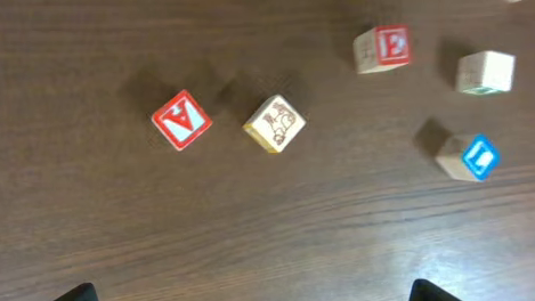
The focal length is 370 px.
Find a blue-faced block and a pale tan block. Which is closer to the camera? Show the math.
Blue-faced block: at (467, 156), depth ≈ 31.1 cm
Pale tan block: at (274, 124), depth ≈ 26.6 cm
Comparison: 26.6 < 31.1
Closer: pale tan block
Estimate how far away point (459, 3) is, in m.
0.336
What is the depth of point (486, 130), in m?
0.352
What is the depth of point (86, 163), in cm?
26.5
